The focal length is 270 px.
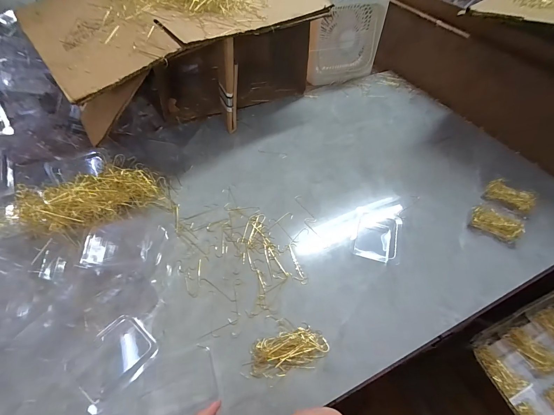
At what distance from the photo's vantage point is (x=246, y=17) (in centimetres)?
48.4

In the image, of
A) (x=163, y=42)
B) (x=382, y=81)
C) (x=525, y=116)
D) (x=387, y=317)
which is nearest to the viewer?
(x=387, y=317)

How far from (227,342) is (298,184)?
29.5 centimetres

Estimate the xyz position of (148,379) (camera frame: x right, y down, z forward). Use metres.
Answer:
(-0.154, 0.208, 0.328)

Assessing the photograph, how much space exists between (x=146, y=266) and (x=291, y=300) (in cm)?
22.6

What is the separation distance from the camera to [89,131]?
481 mm

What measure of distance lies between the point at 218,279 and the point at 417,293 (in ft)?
0.953

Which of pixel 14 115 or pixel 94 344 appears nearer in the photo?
pixel 94 344

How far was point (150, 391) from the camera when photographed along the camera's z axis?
321mm

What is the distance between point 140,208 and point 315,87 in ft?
1.830

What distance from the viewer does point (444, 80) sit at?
717 millimetres

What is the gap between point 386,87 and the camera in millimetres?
752

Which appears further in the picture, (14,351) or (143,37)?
(143,37)

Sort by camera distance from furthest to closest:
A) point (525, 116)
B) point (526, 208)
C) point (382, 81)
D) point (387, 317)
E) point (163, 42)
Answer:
point (382, 81)
point (525, 116)
point (526, 208)
point (163, 42)
point (387, 317)

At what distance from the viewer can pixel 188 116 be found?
668 mm

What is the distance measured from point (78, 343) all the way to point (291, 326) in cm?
27.4

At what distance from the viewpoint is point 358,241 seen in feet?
1.430

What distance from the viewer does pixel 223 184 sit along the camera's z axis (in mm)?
521

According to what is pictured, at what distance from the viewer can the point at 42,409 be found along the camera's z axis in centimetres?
31.0

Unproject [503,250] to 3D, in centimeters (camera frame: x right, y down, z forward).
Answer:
(36.1, 6.8, 43.4)

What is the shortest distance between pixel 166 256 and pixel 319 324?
0.250 metres

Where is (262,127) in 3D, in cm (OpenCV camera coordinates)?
(-3.3, -18.6, 63.5)

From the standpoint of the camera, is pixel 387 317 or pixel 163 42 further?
pixel 163 42
